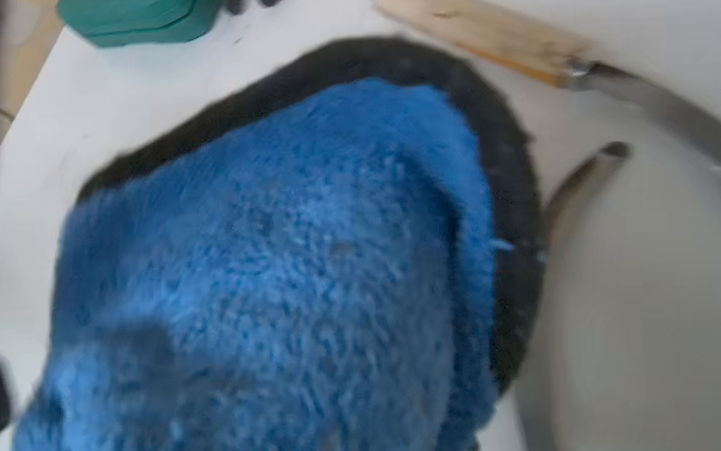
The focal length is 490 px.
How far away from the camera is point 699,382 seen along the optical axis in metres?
0.214

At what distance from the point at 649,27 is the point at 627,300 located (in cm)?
12.8

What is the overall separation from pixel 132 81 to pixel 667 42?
0.396 meters

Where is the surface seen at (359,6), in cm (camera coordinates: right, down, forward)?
(-0.3, -14.4, 34.8)

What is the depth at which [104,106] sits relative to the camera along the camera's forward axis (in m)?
0.433

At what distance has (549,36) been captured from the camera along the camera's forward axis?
0.278 metres

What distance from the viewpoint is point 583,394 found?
0.223m

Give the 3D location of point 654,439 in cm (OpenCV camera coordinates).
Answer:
(10.3, 7.2, 21.2)

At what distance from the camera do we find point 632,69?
0.264 metres

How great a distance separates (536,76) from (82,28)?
0.413 m

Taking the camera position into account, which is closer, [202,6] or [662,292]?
[662,292]

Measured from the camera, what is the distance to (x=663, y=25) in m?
0.266

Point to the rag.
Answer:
(250, 336)

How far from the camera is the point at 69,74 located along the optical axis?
482 mm

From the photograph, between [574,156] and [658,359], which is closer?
[658,359]

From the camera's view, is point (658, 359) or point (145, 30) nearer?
point (658, 359)

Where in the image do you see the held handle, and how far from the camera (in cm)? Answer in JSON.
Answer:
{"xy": [478, 33], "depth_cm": 28.4}

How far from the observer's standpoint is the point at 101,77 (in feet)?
1.484

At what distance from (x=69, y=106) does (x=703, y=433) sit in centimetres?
52.4
